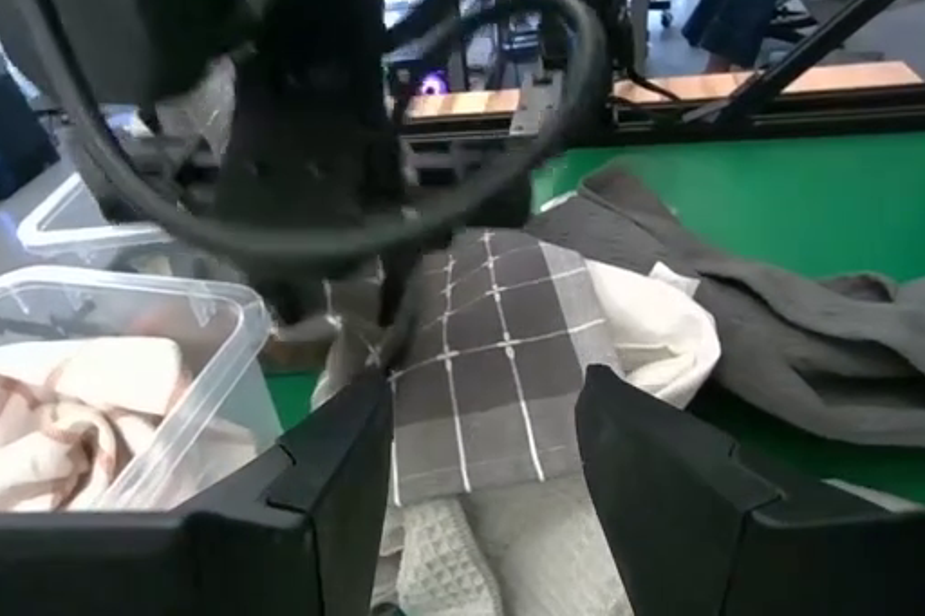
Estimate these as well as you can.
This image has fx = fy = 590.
(1) Could you tell me the side and height adjustment to line the gripper up with the white checked towel seen at (11, 432)? Report lengths in cm.
Solution: left: 22 and down: 11
(2) Depth of the grey towel seen at (859, 353) from the viewer? Report lengths in cm. Just the number.
Solution: 31
(3) If I wanted my jaws lined up with the grey towel seen at (859, 353), how far would I slide sideways? Report lengths in cm.
Solution: right: 22
